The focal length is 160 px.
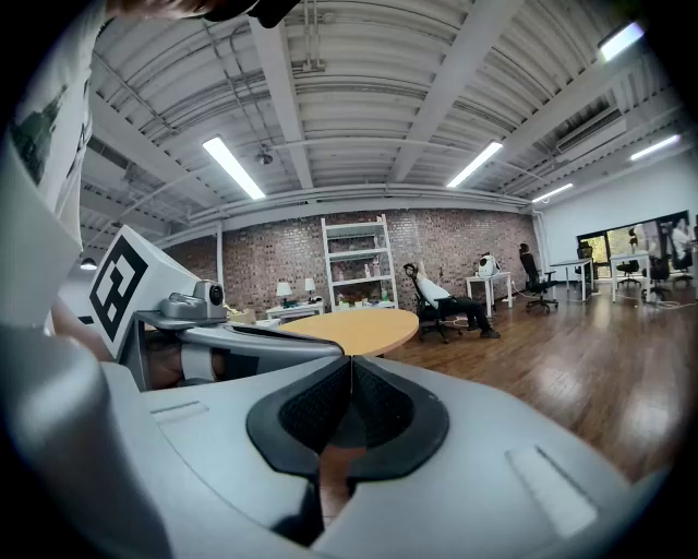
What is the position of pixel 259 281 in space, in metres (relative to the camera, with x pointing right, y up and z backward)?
(-1.729, -0.117, -2.839)

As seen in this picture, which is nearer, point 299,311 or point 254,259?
point 299,311

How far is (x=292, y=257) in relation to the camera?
292.5 centimetres

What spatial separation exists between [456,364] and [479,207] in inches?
151.65

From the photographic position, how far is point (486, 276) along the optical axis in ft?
8.420

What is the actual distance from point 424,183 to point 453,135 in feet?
4.782

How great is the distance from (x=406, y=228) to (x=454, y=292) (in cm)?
169.4

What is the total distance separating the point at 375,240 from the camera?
2.511m

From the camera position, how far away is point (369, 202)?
10.147ft

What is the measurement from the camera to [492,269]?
252.4cm

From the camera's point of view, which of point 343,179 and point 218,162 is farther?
point 343,179

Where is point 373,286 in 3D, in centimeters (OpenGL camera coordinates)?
(42.0, -21.7, -301.3)

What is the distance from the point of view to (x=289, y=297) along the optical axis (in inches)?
113.16

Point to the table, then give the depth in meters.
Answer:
(354,325), 0.982 meters

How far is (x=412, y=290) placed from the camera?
3080mm

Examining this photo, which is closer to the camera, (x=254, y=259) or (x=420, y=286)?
(x=420, y=286)

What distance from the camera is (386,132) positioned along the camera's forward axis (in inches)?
72.52

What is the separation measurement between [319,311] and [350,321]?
1256 millimetres
